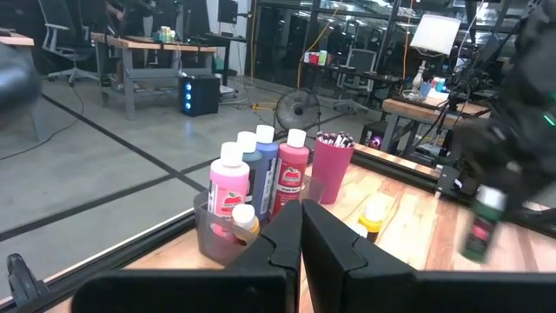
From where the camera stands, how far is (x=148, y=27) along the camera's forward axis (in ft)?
10.970

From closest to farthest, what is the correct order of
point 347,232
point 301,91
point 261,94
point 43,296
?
point 347,232, point 43,296, point 301,91, point 261,94

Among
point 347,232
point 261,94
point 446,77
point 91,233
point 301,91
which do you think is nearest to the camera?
point 347,232

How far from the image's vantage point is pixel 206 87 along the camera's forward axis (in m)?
3.561

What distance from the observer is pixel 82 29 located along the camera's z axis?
12.309ft

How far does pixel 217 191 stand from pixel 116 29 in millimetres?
3633

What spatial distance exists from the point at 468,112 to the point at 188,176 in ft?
6.719

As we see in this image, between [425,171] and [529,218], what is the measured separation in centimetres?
24.3

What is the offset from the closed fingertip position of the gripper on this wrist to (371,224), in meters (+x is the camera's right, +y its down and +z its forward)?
(0.121, 0.074, 0.291)

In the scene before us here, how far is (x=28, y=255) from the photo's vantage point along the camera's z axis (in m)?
1.350

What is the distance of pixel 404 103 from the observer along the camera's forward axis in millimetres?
1862

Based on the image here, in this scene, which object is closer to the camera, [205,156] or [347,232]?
[347,232]

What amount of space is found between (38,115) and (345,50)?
13.598 ft

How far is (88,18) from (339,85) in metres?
3.683

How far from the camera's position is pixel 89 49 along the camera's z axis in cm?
386.0

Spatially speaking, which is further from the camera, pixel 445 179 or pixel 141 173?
pixel 141 173

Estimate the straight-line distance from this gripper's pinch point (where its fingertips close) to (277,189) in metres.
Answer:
0.362

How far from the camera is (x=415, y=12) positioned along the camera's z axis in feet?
13.485

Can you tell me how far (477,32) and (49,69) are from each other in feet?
19.587

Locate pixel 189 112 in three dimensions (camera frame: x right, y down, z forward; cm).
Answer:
(-114.2, -59.2, 357.2)

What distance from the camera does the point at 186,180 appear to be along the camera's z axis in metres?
2.202

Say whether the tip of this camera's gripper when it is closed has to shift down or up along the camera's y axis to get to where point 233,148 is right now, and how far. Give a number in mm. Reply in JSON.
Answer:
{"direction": "up", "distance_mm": 33}

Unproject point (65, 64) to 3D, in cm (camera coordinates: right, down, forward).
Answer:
(-312.3, -137.7, 405.8)

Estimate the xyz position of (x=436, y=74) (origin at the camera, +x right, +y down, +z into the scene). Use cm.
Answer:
(139.0, -75.2, 247.3)

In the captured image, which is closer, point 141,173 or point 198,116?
point 141,173

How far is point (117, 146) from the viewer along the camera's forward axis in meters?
2.545

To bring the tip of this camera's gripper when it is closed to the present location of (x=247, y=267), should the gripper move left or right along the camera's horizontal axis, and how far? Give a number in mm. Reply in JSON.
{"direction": "left", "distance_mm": 17}
